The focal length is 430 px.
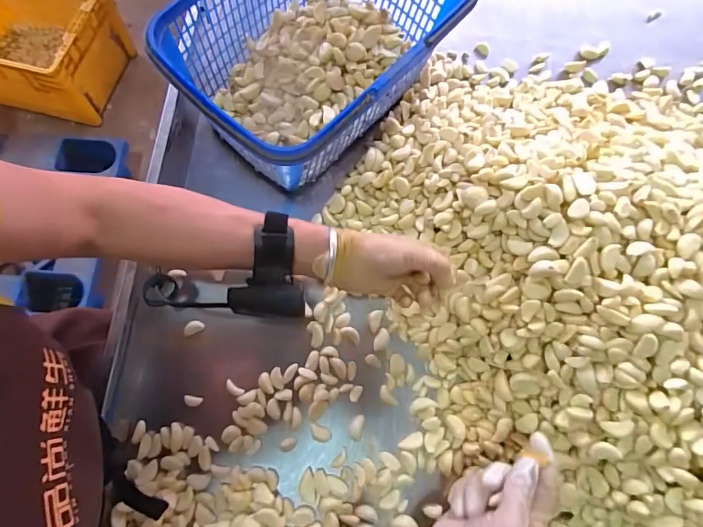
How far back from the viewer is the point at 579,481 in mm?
480

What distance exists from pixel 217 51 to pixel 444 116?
30.7 centimetres

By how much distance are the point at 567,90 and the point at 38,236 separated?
654 millimetres

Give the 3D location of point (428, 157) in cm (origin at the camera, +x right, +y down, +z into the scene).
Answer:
(9.3, -13.2, 53.1)

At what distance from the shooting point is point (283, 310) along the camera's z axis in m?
0.39

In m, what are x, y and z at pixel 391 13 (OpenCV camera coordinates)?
(0.053, -0.346, 0.572)

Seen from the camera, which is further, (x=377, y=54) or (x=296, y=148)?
(x=377, y=54)

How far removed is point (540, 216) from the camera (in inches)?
18.05

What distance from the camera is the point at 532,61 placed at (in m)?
0.65

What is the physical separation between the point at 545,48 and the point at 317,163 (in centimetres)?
41.1

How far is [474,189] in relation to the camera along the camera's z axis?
48.5 cm

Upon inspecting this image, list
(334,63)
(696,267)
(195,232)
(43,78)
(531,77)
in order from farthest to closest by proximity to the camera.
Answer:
(43,78)
(531,77)
(334,63)
(696,267)
(195,232)

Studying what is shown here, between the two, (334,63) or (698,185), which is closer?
(698,185)

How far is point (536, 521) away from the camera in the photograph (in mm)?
393

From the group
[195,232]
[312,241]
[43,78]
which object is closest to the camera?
[195,232]

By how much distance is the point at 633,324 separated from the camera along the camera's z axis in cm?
43.6

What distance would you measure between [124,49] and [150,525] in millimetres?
1647

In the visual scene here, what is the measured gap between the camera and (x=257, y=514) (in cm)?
44.3

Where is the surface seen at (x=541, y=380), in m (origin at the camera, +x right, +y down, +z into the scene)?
(0.192, 0.118, 0.473)

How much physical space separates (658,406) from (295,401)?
35.0 cm

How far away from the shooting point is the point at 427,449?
489 mm

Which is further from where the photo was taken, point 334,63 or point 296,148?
point 334,63

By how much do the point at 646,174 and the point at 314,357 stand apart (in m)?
0.41
